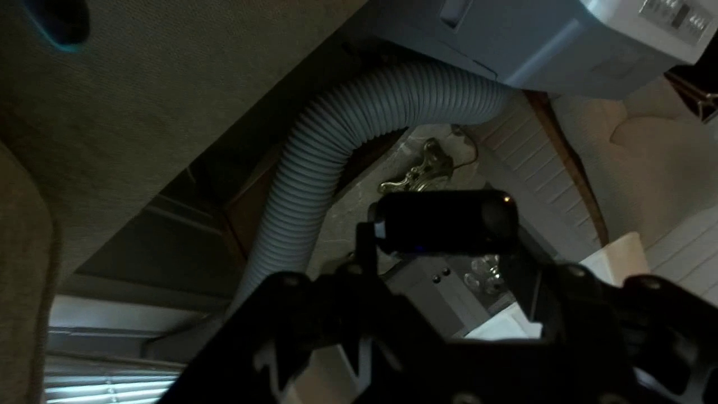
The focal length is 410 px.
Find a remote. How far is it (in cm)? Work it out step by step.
Location: (443, 221)
Edges: (372, 225), (518, 221)
Apparent size = sqrt((518 - 372)^2 + (225 - 221)^2) = 146 px
True size ≈ 5.3 cm
Depth = focal length * true size / apparent size = 410 * 5.3 / 146 = 14.9 cm
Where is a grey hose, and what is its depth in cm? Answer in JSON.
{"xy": [314, 162], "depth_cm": 74.8}
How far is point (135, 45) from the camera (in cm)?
34.6
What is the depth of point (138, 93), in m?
0.376
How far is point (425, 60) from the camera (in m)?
0.747
